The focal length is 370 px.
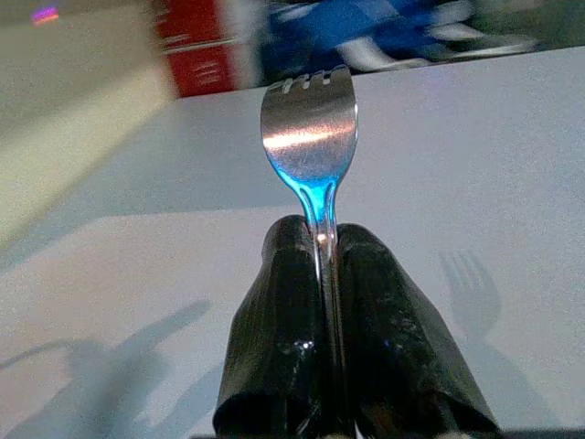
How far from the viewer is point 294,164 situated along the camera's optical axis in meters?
0.107

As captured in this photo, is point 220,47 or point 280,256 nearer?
point 280,256

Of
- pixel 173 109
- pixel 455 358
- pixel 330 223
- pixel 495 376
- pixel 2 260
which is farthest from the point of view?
pixel 173 109

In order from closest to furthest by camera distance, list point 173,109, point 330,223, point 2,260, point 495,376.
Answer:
point 330,223
point 495,376
point 2,260
point 173,109

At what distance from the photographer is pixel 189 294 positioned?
0.275 m

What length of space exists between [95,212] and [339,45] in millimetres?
638

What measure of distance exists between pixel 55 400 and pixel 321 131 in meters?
0.219

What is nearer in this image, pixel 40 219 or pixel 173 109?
pixel 40 219

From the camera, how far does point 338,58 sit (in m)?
0.823

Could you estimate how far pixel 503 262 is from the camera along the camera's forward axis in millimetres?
267

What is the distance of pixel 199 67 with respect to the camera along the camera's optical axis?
819 mm

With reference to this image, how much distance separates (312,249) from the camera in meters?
0.089

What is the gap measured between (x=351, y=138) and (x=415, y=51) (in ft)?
2.729

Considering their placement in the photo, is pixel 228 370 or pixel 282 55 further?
pixel 282 55

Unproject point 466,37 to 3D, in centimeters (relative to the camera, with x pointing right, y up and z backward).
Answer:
(39.3, 40.2, -83.3)

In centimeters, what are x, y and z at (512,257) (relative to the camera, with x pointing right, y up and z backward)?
(16.1, -3.1, -27.0)

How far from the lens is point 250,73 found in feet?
2.738

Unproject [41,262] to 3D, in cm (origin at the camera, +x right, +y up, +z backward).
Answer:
(-23.1, -4.3, -34.0)

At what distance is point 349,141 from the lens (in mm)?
109

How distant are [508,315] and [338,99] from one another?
0.634ft

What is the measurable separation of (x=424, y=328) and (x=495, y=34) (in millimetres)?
1057

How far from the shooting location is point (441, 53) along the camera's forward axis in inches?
32.57

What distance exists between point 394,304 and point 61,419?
218 mm
